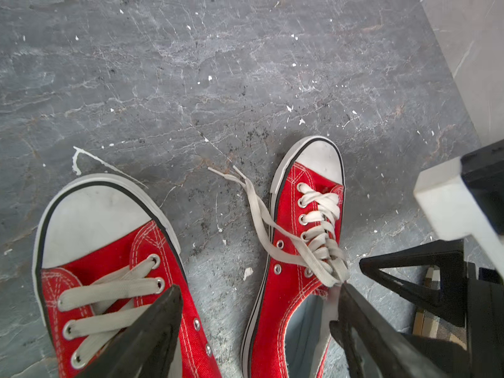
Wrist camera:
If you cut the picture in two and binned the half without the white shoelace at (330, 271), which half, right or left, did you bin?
left
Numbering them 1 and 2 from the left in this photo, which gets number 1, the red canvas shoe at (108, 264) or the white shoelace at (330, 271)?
the red canvas shoe
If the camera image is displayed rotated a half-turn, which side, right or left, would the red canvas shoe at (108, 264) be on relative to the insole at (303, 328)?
right
